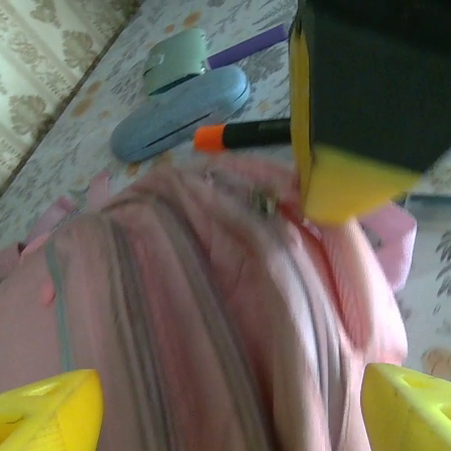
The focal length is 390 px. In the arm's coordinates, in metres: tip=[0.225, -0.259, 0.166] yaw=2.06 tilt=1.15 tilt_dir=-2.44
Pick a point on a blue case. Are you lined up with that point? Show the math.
Blue case: at (166, 121)
Where the gripper would land, going straight down: (289, 422)
Error right in the image ≈ -0.114 m
Error up in the image ≈ 0.303 m
Image right, in the arm's axes = (cos(yaw), sin(yaw)) = (cos(2.06), sin(2.06)) = (-0.470, 0.883)
Image up, in the arm's axes = (-sin(yaw), cos(yaw)) = (-0.883, -0.470)
Move = error right * image right + error up * image up = -0.114 * (-0.470, 0.883) + 0.303 * (-0.883, -0.470) = (-0.214, -0.243) m
Goal = tip + move = (0.225, -0.259) + (-0.214, -0.243) = (0.011, -0.502) m
Distance to move = sqrt((-0.214)^2 + (-0.243)^2) = 0.324 m
Lined up (within 0.02 m)? 0.324 >= 0.02, so no
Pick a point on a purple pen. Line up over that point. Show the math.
Purple pen: at (270, 37)
Where the gripper would land, going straight down: (289, 422)
Error right in the image ≈ -0.001 m
Error up in the image ≈ 0.408 m
Image right, in the arm's axes = (cos(yaw), sin(yaw)) = (cos(2.06), sin(2.06)) = (-0.470, 0.883)
Image up, in the arm's axes = (-sin(yaw), cos(yaw)) = (-0.883, -0.470)
Move = error right * image right + error up * image up = -0.001 * (-0.470, 0.883) + 0.408 * (-0.883, -0.470) = (-0.360, -0.193) m
Goal = tip + move = (0.225, -0.259) + (-0.360, -0.193) = (-0.135, -0.452) m
Distance to move = sqrt((-0.360)^2 + (-0.193)^2) = 0.408 m
Lined up before the move (within 0.02 m)? 0.408 >= 0.02, so no
